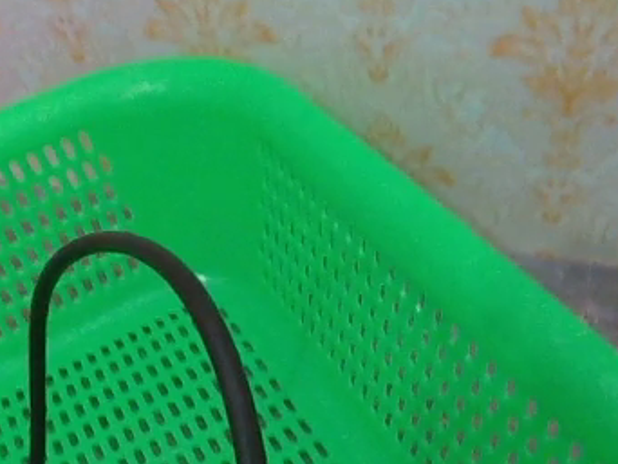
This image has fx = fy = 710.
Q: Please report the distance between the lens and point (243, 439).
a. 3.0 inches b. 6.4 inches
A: a
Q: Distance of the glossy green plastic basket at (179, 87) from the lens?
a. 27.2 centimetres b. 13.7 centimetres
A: a
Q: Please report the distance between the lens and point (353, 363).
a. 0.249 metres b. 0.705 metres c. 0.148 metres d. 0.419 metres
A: a
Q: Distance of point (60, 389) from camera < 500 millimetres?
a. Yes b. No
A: a
